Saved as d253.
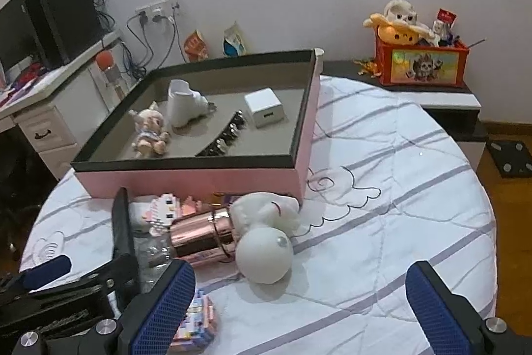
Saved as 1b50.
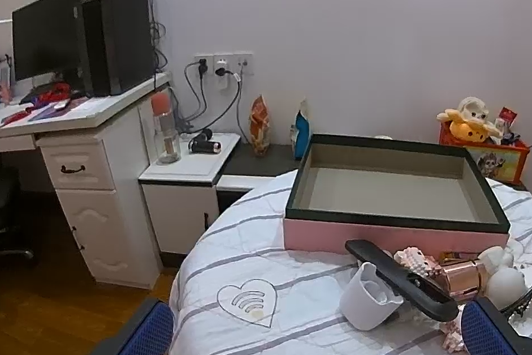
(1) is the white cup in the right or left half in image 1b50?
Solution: right
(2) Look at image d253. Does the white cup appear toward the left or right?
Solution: left
